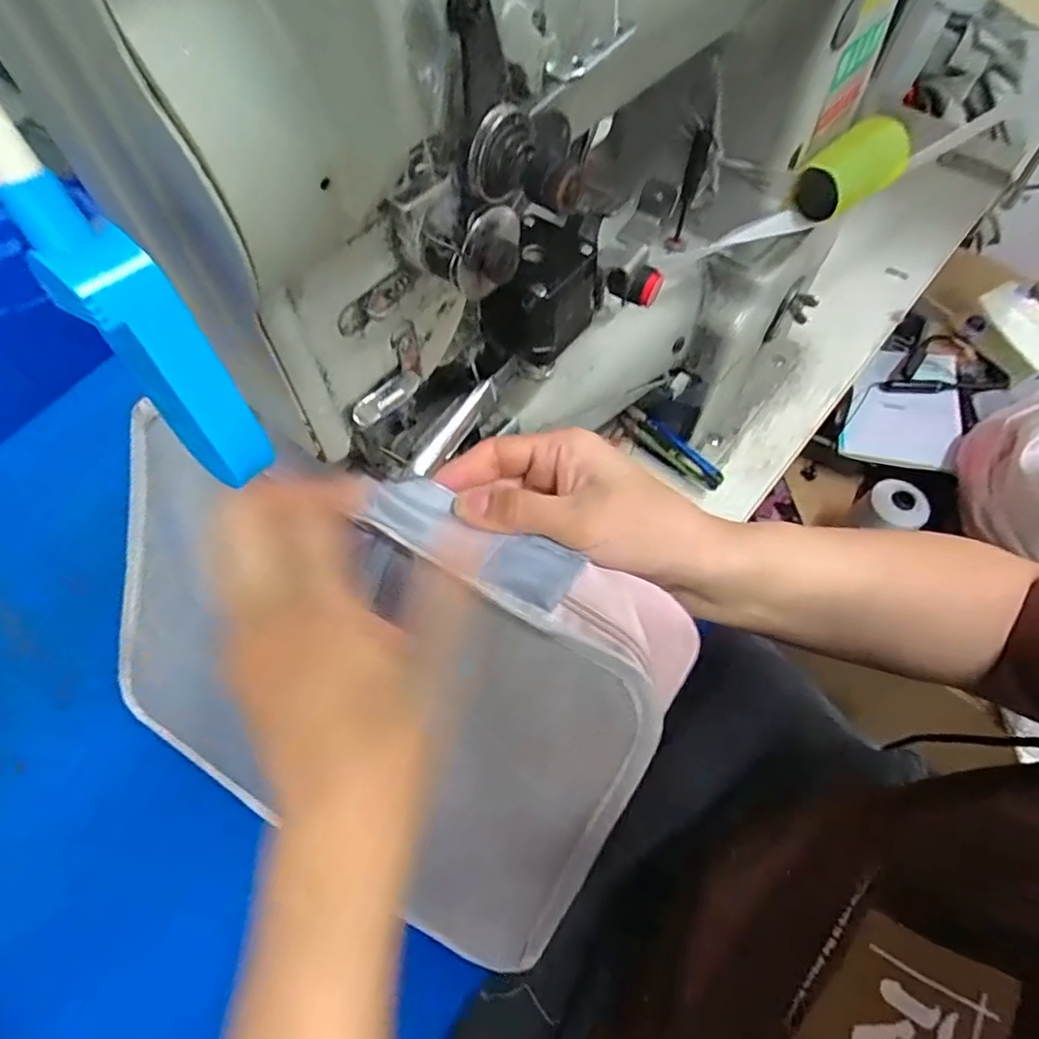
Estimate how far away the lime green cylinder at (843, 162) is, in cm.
37.3
